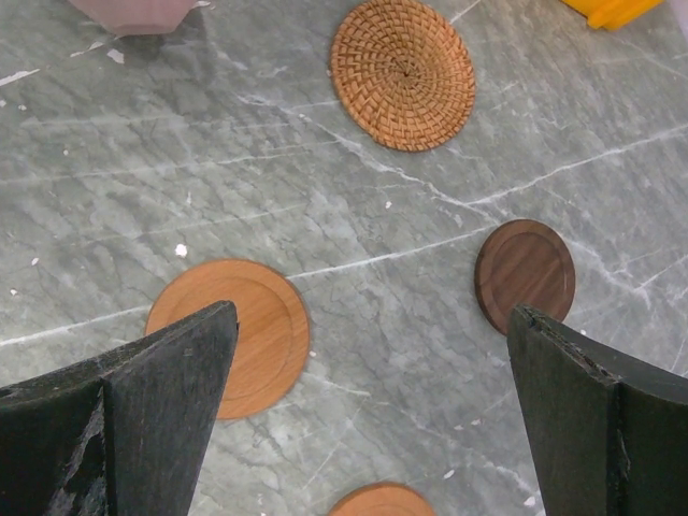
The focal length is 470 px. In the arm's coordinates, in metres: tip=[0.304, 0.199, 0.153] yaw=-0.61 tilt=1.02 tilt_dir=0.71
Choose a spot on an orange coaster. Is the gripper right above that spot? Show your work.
Orange coaster: pixel (242, 282)
Where the gripper would land: (293, 308)
Error right in the picture ≈ -0.029 m
Error up in the picture ≈ 0.016 m
Picture right, in the arm's axes = (cos(yaw), sin(yaw)) = (cos(-0.61), sin(-0.61)) = (0.820, -0.573)
Picture up, in the arm's axes = (-sin(yaw), cos(yaw)) = (0.573, 0.820)
Move = error right × picture right + error up × picture up = -0.029 × (0.820, -0.573) + 0.016 × (0.573, 0.820) = (-0.015, 0.030) m
New position = tip + move = (0.304, 0.199) + (-0.015, 0.030) = (0.289, 0.229) m
Length of the move = √((-0.015)² + 0.030²) = 0.034 m
Lined up (within 0.02 m)? 0.034 ≥ 0.02, so no
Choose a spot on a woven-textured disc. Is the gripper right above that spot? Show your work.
Woven-textured disc: pixel (401, 65)
Where the gripper would land: (293, 308)
Error right in the picture ≈ 0.069 m
Error up in the picture ≈ 0.164 m
Picture right, in the arm's axes = (cos(yaw), sin(yaw)) = (cos(-0.61), sin(-0.61)) = (0.820, -0.573)
Picture up, in the arm's axes = (-sin(yaw), cos(yaw)) = (0.573, 0.820)
Move = error right × picture right + error up × picture up = 0.069 × (0.820, -0.573) + 0.164 × (0.573, 0.820) = (0.151, 0.095) m
New position = tip + move = (0.304, 0.199) + (0.151, 0.095) = (0.455, 0.294) m
Length of the move = √(0.151² + 0.095²) = 0.178 m
Lined up (within 0.02 m)? 0.178 ≥ 0.02, so no
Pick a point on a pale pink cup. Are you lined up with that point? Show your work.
Pale pink cup: pixel (123, 24)
Where the gripper would land: (293, 308)
Error right in the picture ≈ -0.094 m
Error up in the picture ≈ 0.143 m
Picture right, in the arm's axes = (cos(yaw), sin(yaw)) = (cos(-0.61), sin(-0.61)) = (0.820, -0.573)
Picture up, in the arm's axes = (-sin(yaw), cos(yaw)) = (0.573, 0.820)
Move = error right × picture right + error up × picture up = -0.094 × (0.820, -0.573) + 0.143 × (0.573, 0.820) = (0.005, 0.171) m
New position = tip + move = (0.304, 0.199) + (0.005, 0.171) = (0.309, 0.370) m
Length of the move = √(0.005² + 0.171²) = 0.171 m
Lined up (within 0.02 m)? 0.171 ≥ 0.02, so no
